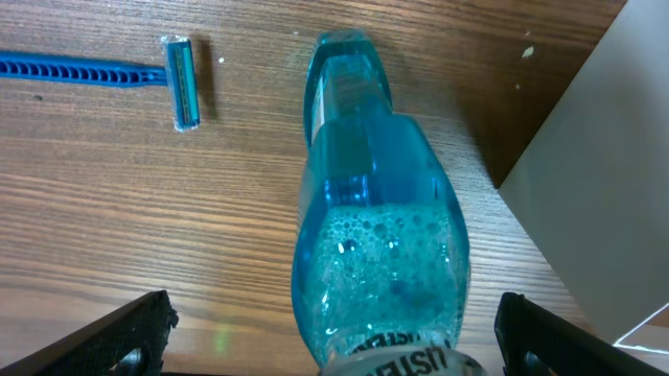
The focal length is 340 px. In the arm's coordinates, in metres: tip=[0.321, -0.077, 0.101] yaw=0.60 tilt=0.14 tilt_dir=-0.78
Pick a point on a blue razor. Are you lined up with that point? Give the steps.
Blue razor: at (52, 68)
Spot straight below the gripper: (328, 134)
Offset right in the picture ≈ -0.130 m
Offset up in the picture ≈ 0.038 m
Picture right, in the arm's axes = (cos(yaw), sin(yaw)) = (cos(0.60), sin(0.60)) = (0.825, 0.565)
Picture up, in the arm's axes = (-sin(yaw), cos(yaw)) = (-0.565, 0.825)
Move = offset right · picture right + offset up · picture up = -0.130 · (0.825, 0.565) + 0.038 · (-0.565, 0.825) = (-0.129, -0.042) m
Target = tip + move = (0.321, -0.077) + (-0.129, -0.042) = (0.192, -0.119) m
Distance to move = √((-0.129)² + (-0.042)²) = 0.136 m
Lined up (within 0.02 m)? 0.136 ≥ 0.02, so no
